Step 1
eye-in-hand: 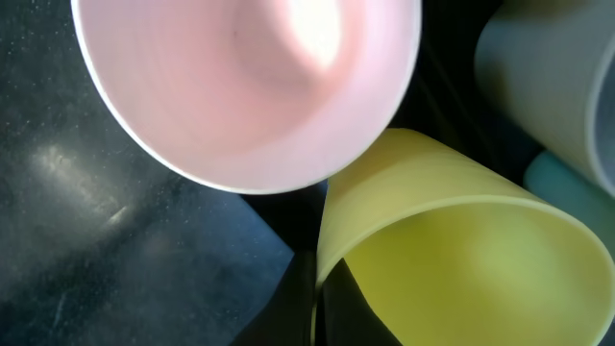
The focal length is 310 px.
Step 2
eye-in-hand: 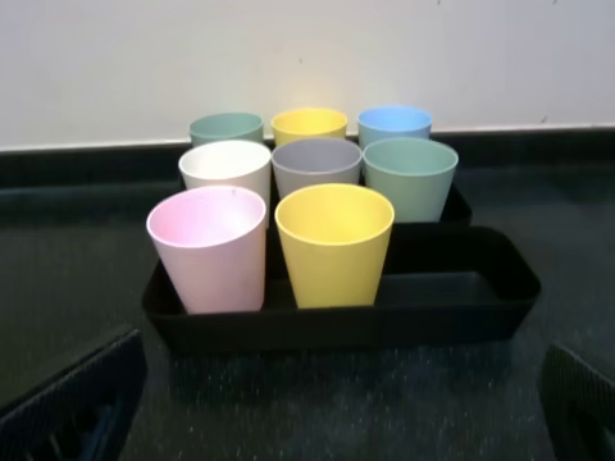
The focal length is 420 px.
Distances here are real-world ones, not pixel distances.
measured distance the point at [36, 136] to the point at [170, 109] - 170 mm
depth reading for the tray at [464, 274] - 346 mm
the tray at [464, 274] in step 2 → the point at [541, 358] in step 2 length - 92 mm
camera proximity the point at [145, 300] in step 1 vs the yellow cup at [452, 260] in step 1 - the yellow cup at [452, 260] in step 1
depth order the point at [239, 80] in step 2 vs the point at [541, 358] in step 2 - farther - the point at [239, 80] in step 2
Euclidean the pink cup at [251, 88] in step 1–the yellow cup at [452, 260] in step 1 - 115 mm
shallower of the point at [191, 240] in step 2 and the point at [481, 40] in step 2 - the point at [191, 240] in step 2
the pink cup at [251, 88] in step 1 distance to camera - 137 mm
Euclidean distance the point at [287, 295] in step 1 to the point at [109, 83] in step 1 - 64 mm
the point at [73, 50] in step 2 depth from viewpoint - 465 mm
